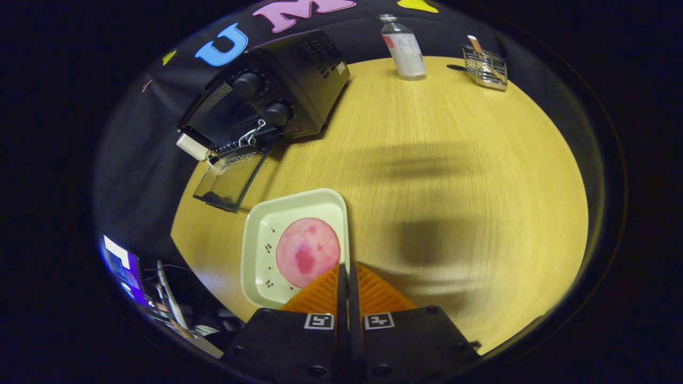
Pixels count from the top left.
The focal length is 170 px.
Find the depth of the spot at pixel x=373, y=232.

That's 16.7 centimetres.

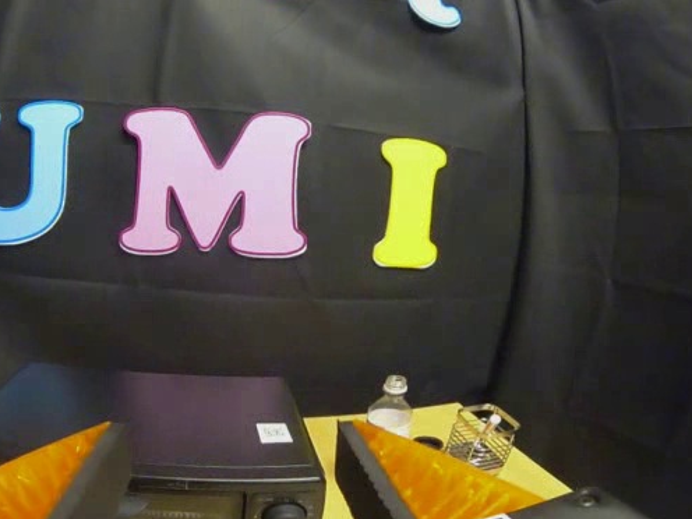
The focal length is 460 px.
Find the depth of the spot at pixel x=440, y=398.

That's 106.8 centimetres.

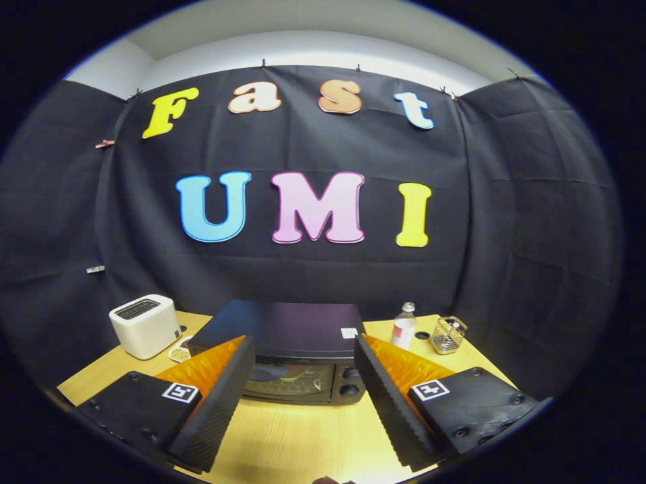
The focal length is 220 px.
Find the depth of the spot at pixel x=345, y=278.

That's 86.8 centimetres.

